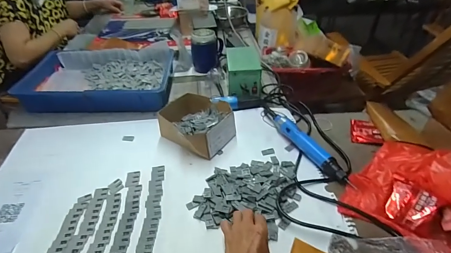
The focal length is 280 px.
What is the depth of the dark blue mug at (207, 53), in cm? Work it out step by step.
Edges: (206, 28), (206, 73)
Real size across the view ≈ 15.4 cm
Apparent size = 73 − 28 = 45 px
Depth = focal length × real size ÷ apparent size = 280 × 15.4 ÷ 45 = 95.8 cm
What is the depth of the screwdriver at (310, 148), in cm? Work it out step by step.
Edges: (274, 115), (347, 182)
Real size across the view ≈ 21.4 cm
Apparent size = √((347 − 274)² + (182 − 115)²) = 99 px
Depth = focal length × real size ÷ apparent size = 280 × 21.4 ÷ 99 = 60.5 cm
